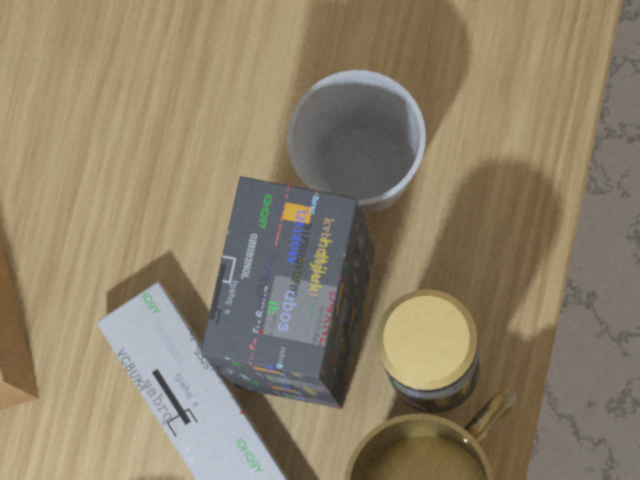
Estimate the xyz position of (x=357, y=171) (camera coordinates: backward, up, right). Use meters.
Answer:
(-1.265, 0.041, 0.022)

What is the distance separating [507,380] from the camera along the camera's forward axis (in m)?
1.239

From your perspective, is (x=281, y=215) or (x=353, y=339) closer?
(x=281, y=215)

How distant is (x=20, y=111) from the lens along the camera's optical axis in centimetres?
129.3

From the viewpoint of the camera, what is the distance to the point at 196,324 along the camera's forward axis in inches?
49.62

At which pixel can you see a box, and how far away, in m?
(290, 292), 1.096 m

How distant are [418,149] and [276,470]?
198 mm

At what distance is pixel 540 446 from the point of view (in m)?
1.848

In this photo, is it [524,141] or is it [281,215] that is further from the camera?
[524,141]

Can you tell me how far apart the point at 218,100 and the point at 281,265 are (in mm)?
213

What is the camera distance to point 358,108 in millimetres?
1240

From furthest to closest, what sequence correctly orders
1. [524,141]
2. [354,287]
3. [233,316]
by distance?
[524,141], [354,287], [233,316]

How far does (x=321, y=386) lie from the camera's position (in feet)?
3.705

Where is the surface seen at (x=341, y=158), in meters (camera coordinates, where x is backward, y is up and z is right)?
(-1.267, 0.049, 0.013)

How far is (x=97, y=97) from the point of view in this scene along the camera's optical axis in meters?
1.291

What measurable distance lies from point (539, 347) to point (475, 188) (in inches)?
4.01

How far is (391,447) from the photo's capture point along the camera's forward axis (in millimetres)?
1234

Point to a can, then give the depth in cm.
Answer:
(429,350), 111.1 cm

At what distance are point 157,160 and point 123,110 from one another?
38 mm
